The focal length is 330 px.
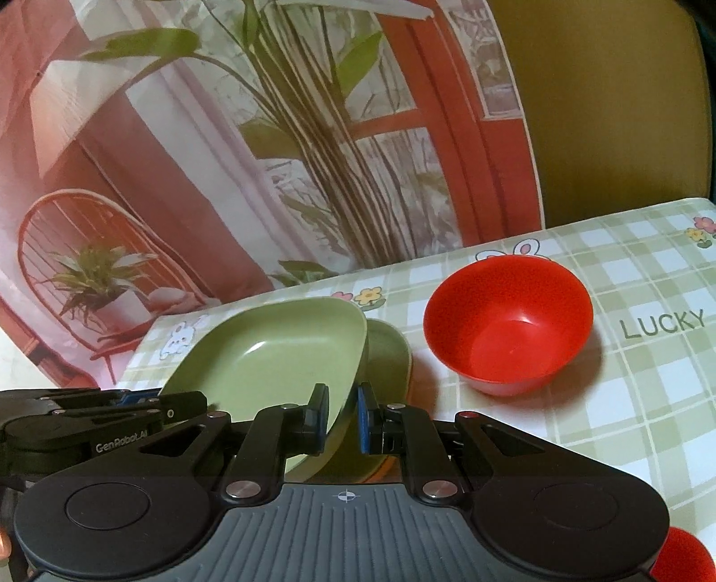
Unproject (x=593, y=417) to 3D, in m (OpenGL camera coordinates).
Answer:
(0.161, -0.066, -0.163)

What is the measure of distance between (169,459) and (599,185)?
0.47m

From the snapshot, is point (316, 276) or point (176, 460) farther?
point (316, 276)

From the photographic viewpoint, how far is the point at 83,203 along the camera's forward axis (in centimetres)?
37.9

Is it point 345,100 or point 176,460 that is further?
point 345,100

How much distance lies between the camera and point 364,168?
34.7cm

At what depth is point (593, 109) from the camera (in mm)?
240

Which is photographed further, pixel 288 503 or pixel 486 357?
pixel 486 357

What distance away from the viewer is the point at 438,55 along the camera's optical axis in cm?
24.1

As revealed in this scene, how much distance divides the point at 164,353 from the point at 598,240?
582 millimetres

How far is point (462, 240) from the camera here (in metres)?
0.39

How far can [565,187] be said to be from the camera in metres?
0.31

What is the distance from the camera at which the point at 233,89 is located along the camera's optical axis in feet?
0.93

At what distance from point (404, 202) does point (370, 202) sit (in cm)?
4.0

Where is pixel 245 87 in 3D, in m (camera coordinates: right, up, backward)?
(-0.101, 0.238, -0.283)

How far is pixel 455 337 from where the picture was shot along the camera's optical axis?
24.0 centimetres

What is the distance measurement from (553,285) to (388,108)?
0.756ft

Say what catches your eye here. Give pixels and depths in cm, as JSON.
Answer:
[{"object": "red bowl", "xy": [508, 325], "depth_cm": 24.0}]
